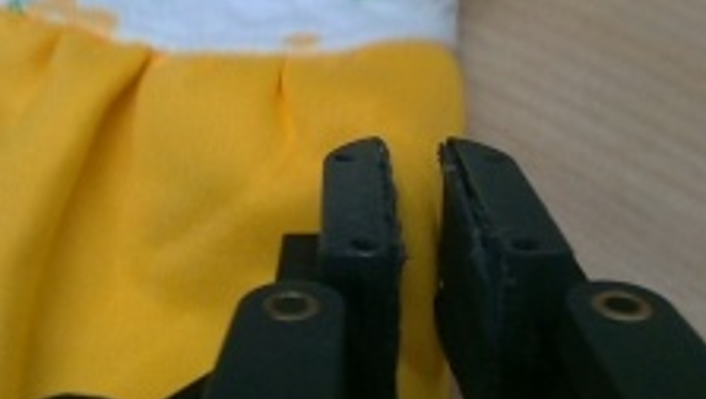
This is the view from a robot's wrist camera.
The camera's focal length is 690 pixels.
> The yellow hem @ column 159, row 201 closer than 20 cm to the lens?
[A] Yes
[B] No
A
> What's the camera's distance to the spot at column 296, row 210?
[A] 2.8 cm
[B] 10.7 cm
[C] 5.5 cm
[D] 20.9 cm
B
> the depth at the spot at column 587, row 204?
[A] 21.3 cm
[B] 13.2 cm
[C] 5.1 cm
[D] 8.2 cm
B
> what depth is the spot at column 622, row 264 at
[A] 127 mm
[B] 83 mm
A
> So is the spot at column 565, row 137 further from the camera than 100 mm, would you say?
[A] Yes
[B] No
A
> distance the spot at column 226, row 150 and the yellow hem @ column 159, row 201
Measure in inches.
0.6 in
